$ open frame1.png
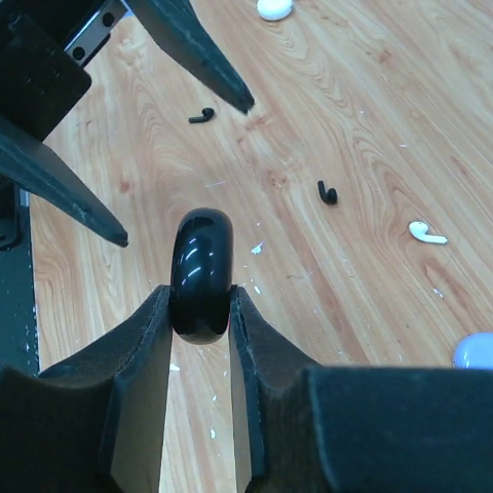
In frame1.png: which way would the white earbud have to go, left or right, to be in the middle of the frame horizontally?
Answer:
left
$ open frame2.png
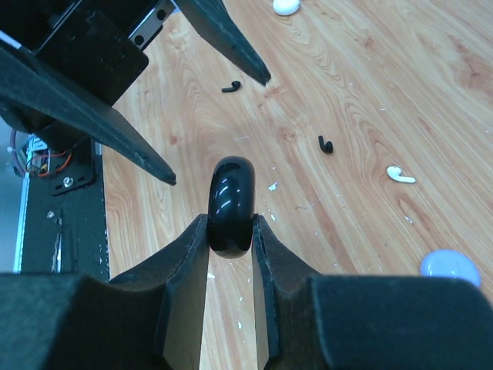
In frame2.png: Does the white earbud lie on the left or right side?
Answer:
right
